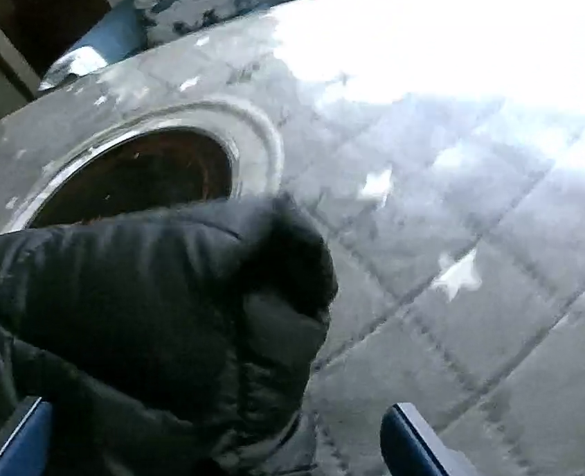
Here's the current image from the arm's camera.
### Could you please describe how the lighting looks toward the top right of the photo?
It is very bright there, with the surface washed out to white.

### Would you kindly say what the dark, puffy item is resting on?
A grey quilted cover

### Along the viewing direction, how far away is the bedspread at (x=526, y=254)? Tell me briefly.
From the lens, the bedspread at (x=526, y=254) is about 6.2 inches away.

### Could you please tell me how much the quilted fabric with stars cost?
I'm sorry, but the photo can't show what it cost.

